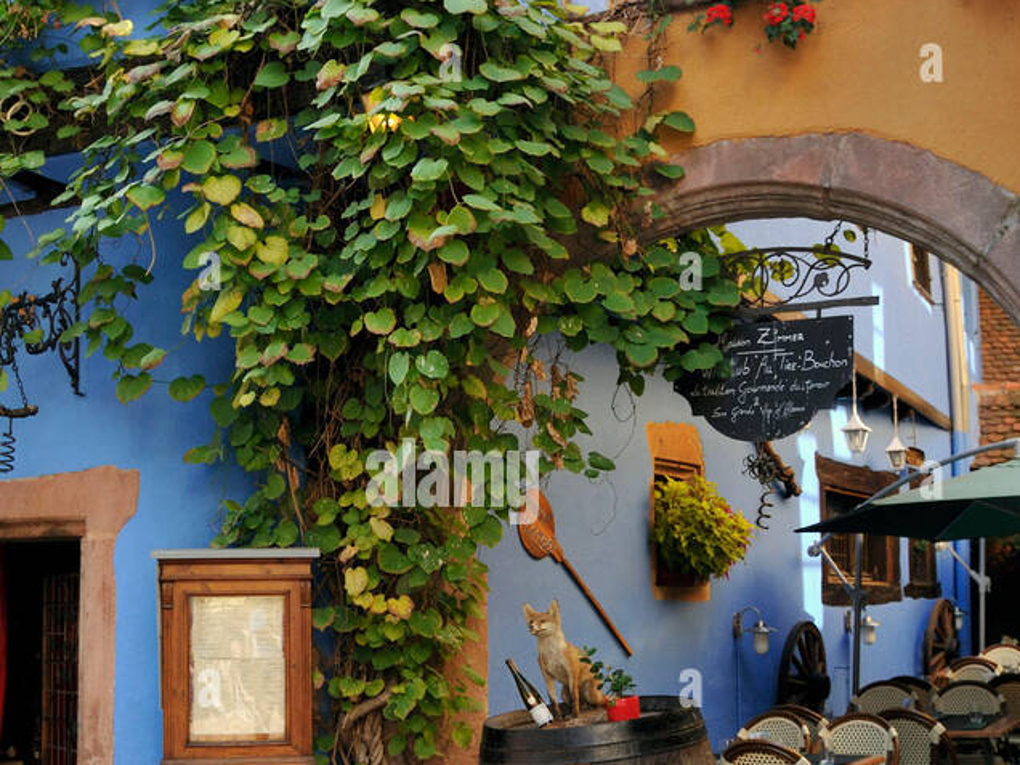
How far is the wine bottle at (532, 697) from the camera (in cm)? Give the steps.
Edge pixels: (510, 659), (548, 725)
Real size ≈ 29.4 cm
Size in pixels = √((548 - 510)² + (725 - 659)²) = 76 px
Focal length ≈ 1330 px
Distance = focal length · real size / size in pixels = 1330 · 29.4 / 76 = 514.5 cm
